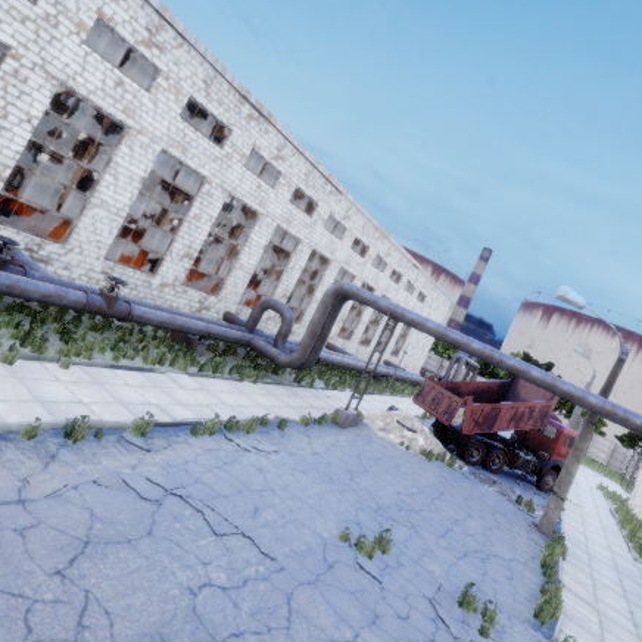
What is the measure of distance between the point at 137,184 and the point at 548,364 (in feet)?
234

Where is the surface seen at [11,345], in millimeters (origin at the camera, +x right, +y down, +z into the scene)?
(-7080, 456, 11224)

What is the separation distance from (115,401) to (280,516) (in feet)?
15.6

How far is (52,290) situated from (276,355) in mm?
9851

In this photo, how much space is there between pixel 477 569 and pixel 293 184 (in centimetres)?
2061

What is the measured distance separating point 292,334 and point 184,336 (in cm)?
1420

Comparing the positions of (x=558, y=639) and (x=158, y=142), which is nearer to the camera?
(x=558, y=639)

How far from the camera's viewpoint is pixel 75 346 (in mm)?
12644

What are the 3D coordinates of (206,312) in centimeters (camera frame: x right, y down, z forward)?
(-605, -62, 2548)

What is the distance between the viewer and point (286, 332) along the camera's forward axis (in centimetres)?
2249

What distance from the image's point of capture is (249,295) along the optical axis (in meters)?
32.7

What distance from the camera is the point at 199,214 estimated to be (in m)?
22.1

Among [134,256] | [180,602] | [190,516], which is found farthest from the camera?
[134,256]

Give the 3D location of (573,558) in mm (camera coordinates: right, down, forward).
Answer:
(8757, 8052, 17162)

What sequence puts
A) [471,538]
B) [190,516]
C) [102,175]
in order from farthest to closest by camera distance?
1. [102,175]
2. [471,538]
3. [190,516]

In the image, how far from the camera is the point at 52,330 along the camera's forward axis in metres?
14.0

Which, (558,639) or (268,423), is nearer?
(558,639)

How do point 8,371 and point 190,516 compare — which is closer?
point 190,516

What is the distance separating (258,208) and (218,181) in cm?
337

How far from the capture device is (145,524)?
786cm

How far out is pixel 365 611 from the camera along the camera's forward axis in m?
8.46

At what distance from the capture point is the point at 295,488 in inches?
464

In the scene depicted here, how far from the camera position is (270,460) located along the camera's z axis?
500 inches
